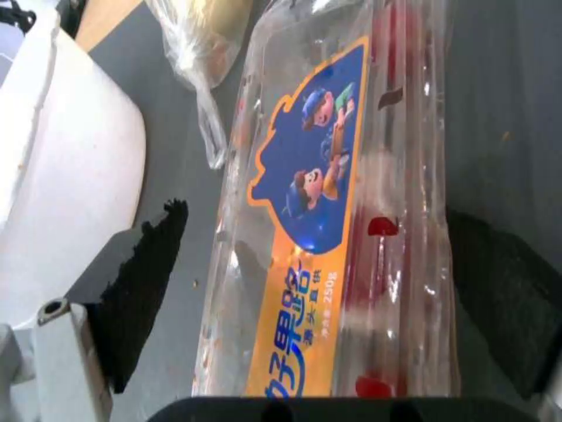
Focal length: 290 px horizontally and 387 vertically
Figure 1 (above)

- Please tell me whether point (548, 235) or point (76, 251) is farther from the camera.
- Point (76, 251).
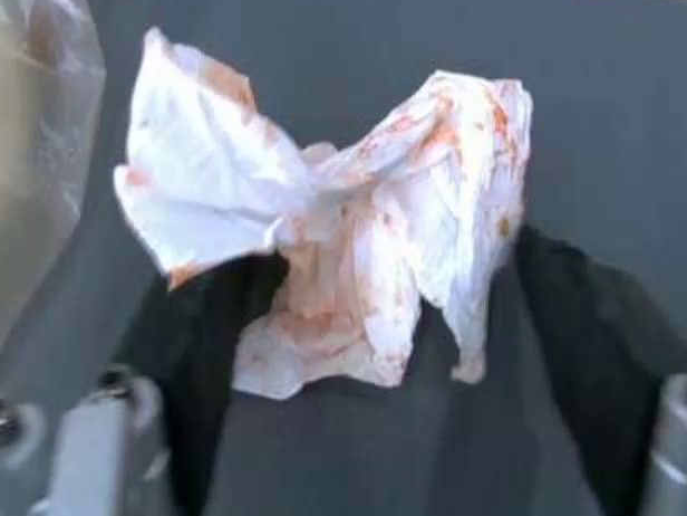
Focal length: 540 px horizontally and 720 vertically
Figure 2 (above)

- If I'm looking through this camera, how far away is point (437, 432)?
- 11.8 cm.
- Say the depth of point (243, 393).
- 11.5 cm.
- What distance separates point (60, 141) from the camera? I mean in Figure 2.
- 12.2 cm.
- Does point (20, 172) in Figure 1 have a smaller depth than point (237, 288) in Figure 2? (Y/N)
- N.
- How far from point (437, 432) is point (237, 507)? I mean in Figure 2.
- 4.4 cm.
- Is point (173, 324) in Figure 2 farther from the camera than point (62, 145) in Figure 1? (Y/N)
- N.
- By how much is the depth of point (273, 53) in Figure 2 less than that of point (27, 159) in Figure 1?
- 4.0 cm.
